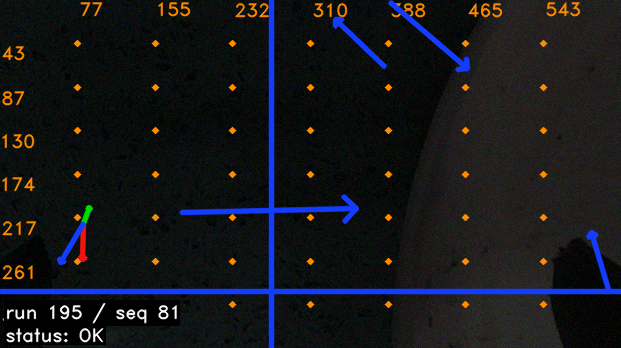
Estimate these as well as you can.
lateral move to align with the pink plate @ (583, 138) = 66 millimeters to the right
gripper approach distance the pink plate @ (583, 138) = 39 millimeters
